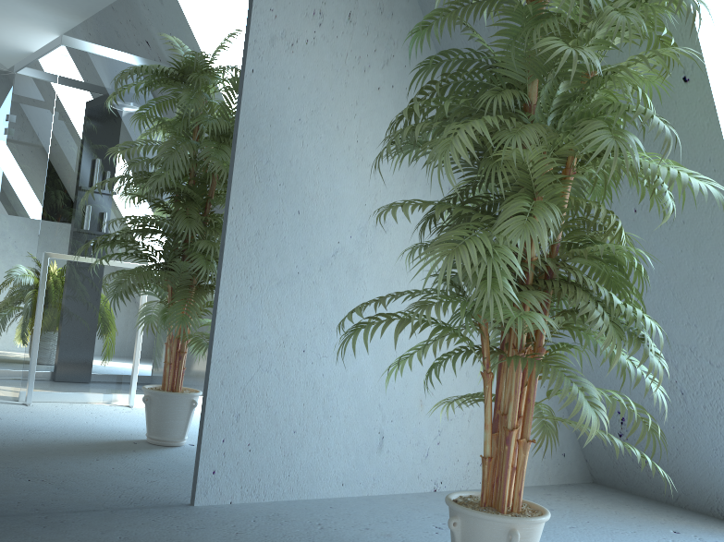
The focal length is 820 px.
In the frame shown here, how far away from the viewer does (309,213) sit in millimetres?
3072

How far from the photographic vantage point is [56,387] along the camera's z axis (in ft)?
8.33

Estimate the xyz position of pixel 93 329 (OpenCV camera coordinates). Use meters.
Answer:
(-0.86, 0.19, 2.61)

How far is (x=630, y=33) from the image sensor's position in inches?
74.4

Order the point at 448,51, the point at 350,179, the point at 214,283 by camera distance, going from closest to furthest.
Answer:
the point at 448,51
the point at 214,283
the point at 350,179

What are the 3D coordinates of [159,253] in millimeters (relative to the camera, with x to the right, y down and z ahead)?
(-677, -59, 2733)

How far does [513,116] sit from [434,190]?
1.29 meters

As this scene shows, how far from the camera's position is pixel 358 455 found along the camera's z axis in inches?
128

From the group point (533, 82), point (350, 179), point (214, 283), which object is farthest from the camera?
point (350, 179)

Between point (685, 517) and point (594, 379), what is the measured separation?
0.71 m

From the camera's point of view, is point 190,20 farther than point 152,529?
Yes

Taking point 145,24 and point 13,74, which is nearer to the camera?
point 13,74

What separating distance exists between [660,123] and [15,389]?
1950mm

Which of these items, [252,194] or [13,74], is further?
[252,194]

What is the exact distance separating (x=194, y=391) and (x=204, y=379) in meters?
0.05

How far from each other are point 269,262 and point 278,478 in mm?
807

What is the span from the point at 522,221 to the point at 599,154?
0.59 m

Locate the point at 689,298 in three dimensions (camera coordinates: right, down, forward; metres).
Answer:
(1.24, 0.11, 3.14)

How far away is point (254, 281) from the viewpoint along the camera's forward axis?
9.64 feet

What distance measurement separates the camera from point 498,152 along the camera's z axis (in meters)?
2.12

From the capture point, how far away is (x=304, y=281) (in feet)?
10.1

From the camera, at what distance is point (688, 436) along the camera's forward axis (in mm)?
3517

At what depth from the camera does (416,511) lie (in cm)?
313
